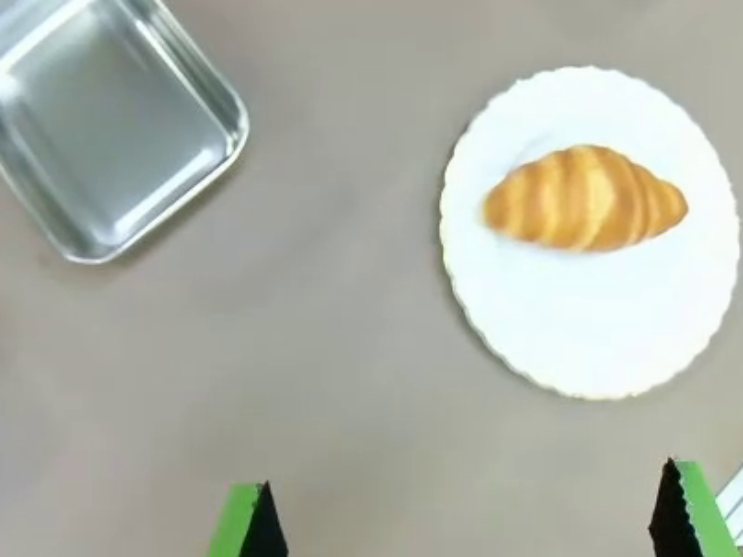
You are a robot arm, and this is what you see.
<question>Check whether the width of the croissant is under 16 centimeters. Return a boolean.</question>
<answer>True</answer>
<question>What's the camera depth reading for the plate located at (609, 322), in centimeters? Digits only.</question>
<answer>43.5</answer>
